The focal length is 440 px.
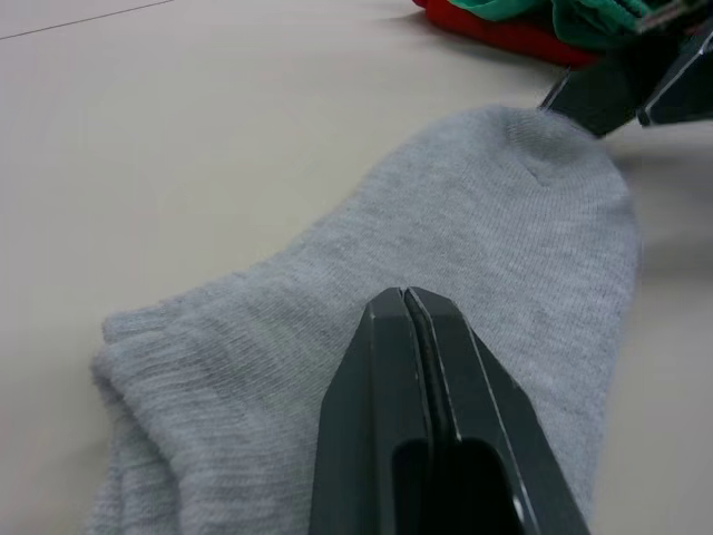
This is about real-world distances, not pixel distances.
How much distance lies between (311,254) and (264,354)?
0.108 feet

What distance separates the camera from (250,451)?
0.225 feet

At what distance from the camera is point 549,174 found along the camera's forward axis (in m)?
0.15

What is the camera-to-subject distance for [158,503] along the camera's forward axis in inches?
2.54

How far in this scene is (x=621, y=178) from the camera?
0.15m

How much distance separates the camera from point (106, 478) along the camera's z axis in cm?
7.0

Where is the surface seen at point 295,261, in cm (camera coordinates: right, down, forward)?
(-1.5, -0.1, 10.5)

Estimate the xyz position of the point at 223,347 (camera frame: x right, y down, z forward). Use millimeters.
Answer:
(-24, 15, 80)

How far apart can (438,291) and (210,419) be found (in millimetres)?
59

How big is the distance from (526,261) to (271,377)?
0.07 meters

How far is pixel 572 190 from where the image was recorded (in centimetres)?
14.1

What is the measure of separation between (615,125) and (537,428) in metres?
0.17

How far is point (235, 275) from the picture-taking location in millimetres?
101

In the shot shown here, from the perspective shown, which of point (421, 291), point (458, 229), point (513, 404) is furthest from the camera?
point (458, 229)

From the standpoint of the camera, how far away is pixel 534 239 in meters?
0.12

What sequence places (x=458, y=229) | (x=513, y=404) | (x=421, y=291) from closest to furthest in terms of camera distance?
(x=513, y=404), (x=421, y=291), (x=458, y=229)

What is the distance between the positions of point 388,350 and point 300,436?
0.02 m

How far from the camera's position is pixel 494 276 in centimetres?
11.2

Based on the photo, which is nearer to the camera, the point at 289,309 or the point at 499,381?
the point at 499,381

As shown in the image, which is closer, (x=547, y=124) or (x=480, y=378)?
(x=480, y=378)

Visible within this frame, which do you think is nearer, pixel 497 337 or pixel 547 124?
pixel 497 337

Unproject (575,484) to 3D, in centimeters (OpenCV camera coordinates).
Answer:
(3.9, 3.9, 7.7)

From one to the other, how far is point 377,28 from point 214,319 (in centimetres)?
28.0
